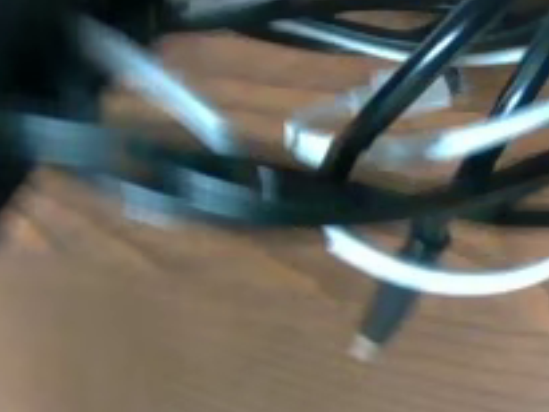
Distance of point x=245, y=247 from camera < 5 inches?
No.
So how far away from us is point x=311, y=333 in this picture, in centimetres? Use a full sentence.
Point x=311, y=333 lies at roughly 26.2 centimetres from the camera.
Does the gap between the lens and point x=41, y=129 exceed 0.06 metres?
Yes.
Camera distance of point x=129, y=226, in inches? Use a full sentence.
From the viewpoint of this photo, point x=129, y=226 is 13.4 inches away.
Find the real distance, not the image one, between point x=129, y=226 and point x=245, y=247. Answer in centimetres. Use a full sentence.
As the crow flies, point x=129, y=226 to point x=245, y=247 is 6.7 centimetres.
